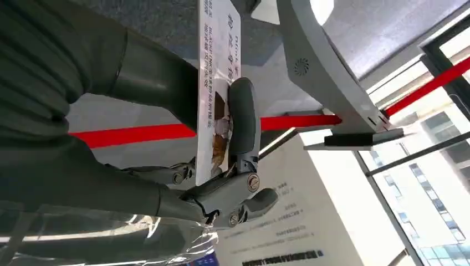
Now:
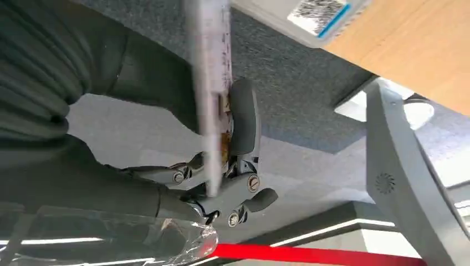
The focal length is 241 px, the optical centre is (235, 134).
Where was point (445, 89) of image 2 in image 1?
out of view
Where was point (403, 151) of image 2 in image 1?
[311, 35]
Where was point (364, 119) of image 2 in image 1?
[278, 22]
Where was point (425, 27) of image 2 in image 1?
out of view
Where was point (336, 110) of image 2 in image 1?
[253, 16]
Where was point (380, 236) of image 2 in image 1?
[314, 134]
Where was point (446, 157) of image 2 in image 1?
[351, 50]
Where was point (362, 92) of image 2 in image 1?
out of view
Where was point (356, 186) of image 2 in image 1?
[287, 96]
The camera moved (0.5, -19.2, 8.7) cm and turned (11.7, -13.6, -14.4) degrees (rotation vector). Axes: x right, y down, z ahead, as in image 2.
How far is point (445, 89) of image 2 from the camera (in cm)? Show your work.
Match in image 1: out of view, so can't triangulate
Depth ≈ 22.3 cm
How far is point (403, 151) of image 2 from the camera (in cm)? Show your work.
Match in image 1: (311, 35)
Lens distortion: small
Without the rotation = (311, 35) rotated by (-11.7, 13.6, 14.4) degrees = (392, 110)
Parallax in y = 110 - 151 = -41 px
Pixels from centre = 110 - 134 = -24 px
Depth = (focal length × move down - pixels from centre × move ahead) / parallax = (241 × (-19.2) - (-24) × 8.7) / (-41) = (-4627.2 - (-208.8)) / (-41) = -4418.4 / (-41) = 107.8 cm
